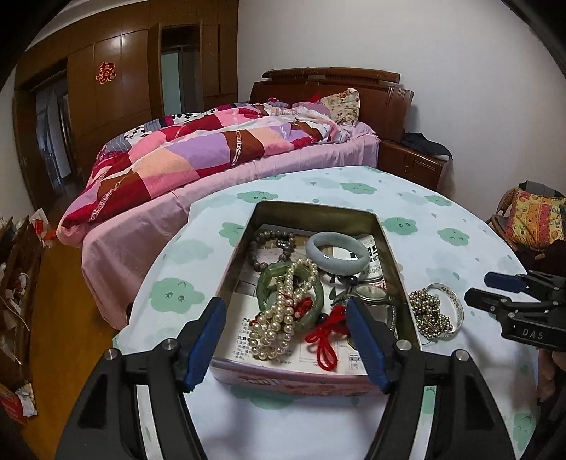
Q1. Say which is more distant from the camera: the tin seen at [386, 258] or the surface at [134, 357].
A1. the tin seen at [386, 258]

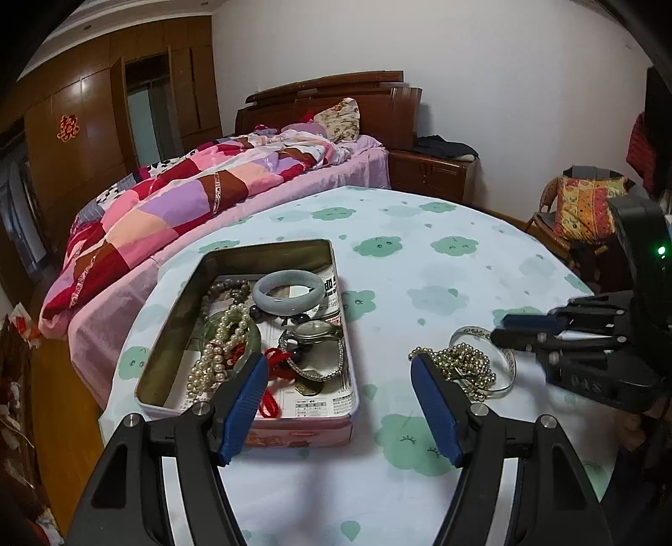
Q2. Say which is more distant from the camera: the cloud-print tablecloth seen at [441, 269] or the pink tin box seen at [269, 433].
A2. the cloud-print tablecloth

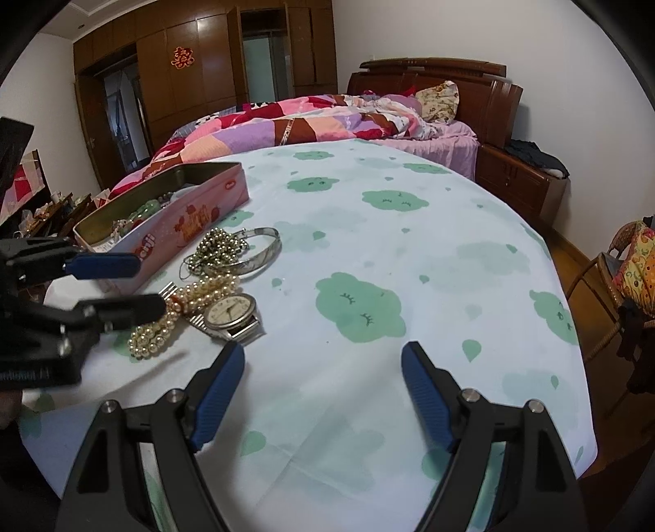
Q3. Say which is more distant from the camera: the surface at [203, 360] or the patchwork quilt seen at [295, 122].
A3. the patchwork quilt seen at [295, 122]

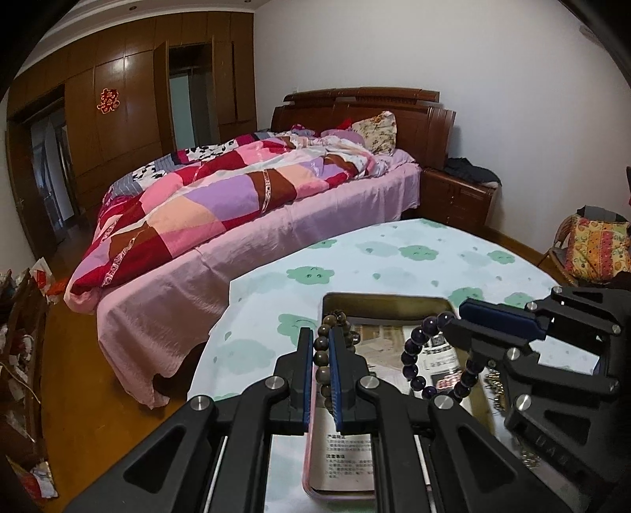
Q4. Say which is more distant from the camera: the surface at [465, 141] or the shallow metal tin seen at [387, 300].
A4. the surface at [465, 141]

